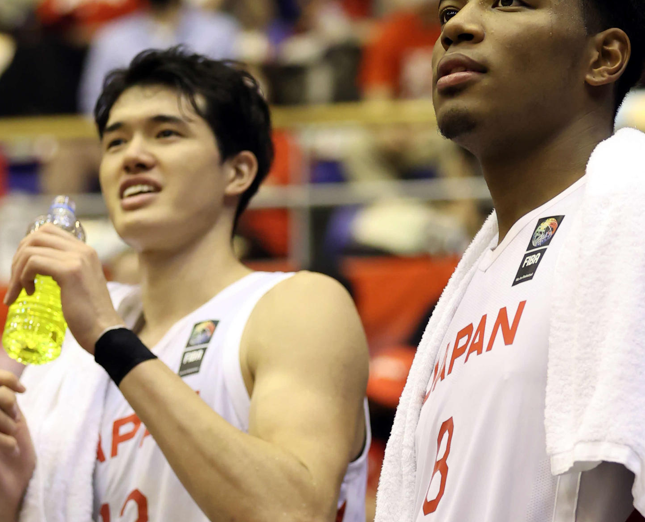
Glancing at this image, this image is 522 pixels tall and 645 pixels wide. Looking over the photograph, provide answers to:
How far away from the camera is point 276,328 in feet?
8.91

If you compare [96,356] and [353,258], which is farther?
[353,258]

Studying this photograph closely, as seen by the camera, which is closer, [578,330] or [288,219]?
[578,330]

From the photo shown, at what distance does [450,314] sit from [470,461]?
44cm

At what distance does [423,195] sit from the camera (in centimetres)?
631

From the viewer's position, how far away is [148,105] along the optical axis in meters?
3.14

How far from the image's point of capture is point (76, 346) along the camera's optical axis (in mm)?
3124

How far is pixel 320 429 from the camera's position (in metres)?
2.53

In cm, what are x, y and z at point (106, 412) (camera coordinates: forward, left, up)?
(299, 50, -35)

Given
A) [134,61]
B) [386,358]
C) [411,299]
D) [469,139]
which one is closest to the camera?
[469,139]

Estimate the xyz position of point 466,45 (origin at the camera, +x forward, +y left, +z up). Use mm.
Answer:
(2231, -249, 374)

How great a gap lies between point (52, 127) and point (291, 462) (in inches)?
200

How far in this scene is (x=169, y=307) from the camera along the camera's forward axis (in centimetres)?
310

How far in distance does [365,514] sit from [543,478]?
1.06 m

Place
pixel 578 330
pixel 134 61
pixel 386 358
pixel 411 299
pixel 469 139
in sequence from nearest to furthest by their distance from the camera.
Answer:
pixel 578 330, pixel 469 139, pixel 134 61, pixel 386 358, pixel 411 299

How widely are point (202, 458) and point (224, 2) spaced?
22.6 feet

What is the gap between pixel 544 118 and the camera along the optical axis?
2212mm

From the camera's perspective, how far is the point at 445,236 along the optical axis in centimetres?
616

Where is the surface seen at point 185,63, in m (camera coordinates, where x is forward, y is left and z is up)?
(3.27, 0.35, 0.50)

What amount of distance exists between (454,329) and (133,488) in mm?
871

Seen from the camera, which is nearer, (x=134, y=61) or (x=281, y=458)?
(x=281, y=458)

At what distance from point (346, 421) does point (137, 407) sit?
428mm

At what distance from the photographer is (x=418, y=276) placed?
5881 millimetres
